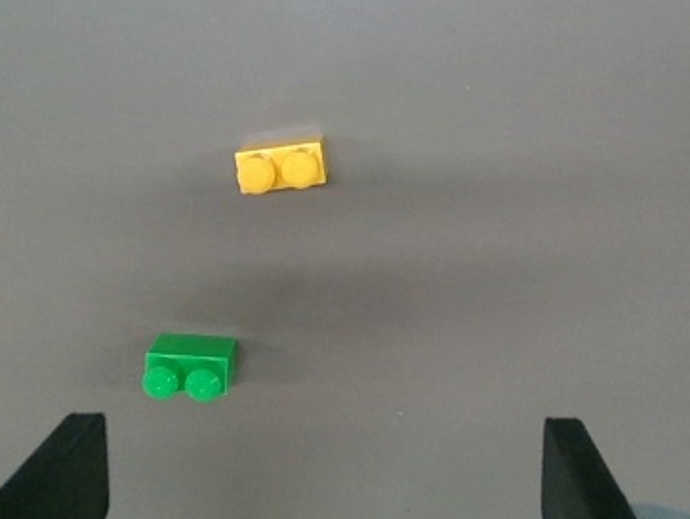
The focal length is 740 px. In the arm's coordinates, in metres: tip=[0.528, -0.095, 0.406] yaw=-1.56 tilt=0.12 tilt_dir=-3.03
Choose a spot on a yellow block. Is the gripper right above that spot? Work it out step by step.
Yellow block: pixel (290, 165)
Where the gripper would land: (354, 121)
Gap right in the picture ≈ -0.046 m
Gap up in the picture ≈ -0.023 m
Picture right, in the arm's axes = (cos(yaw), sin(yaw)) = (cos(-1.56), sin(-1.56)) = (0.011, -1.000)
Picture up, in the arm's axes = (-sin(yaw), cos(yaw)) = (1.000, 0.011)
Move = gap right × picture right + gap up × picture up = -0.046 × (0.011, -1.000) + (-0.023) × (1.000, 0.011) = (-0.024, 0.046) m
Goal = tip + move = (0.528, -0.095) + (-0.024, 0.046) = (0.504, -0.049) m
Distance to move = √((-0.024)² + 0.046²) = 0.052 m
Lined up (within 0.02 m)? 0.052 ≥ 0.02, so no
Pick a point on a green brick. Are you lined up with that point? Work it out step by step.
Green brick: pixel (193, 365)
Where the gripper would land: (354, 121)
Gap right in the picture ≈ -0.128 m
Gap up in the picture ≈ -0.177 m
Picture right, in the arm's axes = (cos(yaw), sin(yaw)) = (cos(-1.56), sin(-1.56)) = (0.011, -1.000)
Picture up, in the arm's axes = (-sin(yaw), cos(yaw)) = (1.000, 0.011)
Move = gap right × picture right + gap up × picture up = -0.128 × (0.011, -1.000) + (-0.177) × (1.000, 0.011) = (-0.178, 0.126) m
Goal = tip + move = (0.528, -0.095) + (-0.178, 0.126) = (0.350, 0.031) m
Distance to move = √((-0.178)² + 0.126²) = 0.218 m
Lined up (within 0.02 m)? 0.218 ≥ 0.02, so no
